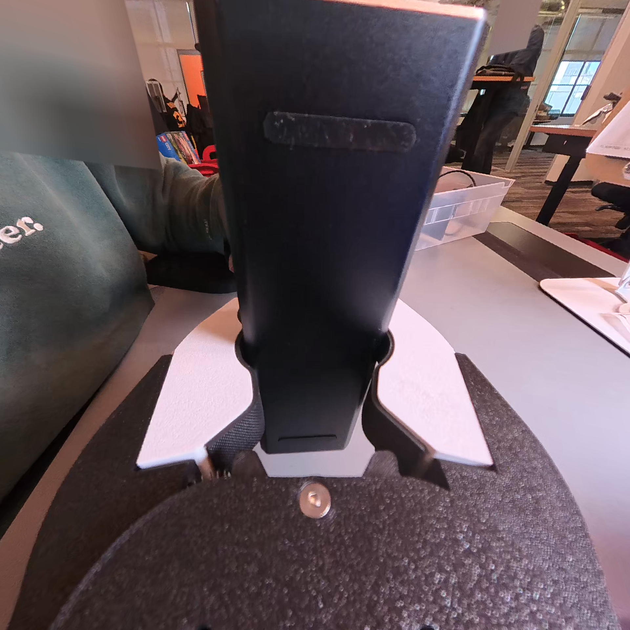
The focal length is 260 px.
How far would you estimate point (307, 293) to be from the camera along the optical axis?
7.6cm

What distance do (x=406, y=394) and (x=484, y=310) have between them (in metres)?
0.335

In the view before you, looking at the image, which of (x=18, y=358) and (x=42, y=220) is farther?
(x=42, y=220)

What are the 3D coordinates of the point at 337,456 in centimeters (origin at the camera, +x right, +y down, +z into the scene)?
(1.7, 10.7, 19.9)

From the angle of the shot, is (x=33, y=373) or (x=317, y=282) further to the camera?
(x=33, y=373)

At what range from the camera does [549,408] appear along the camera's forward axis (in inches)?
9.17

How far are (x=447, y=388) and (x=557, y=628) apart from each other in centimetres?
4.6

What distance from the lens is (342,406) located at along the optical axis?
4.40 inches

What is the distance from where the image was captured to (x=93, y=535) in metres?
0.048

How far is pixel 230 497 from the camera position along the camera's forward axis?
50mm

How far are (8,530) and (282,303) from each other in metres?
0.242

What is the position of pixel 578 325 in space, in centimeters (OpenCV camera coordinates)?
(32.0, 1.3, 32.1)

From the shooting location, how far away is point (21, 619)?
40 millimetres

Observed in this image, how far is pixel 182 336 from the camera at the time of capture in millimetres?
303

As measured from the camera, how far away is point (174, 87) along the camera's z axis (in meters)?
4.253

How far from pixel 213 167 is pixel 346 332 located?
1.128 meters

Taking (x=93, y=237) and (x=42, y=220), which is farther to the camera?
(x=93, y=237)
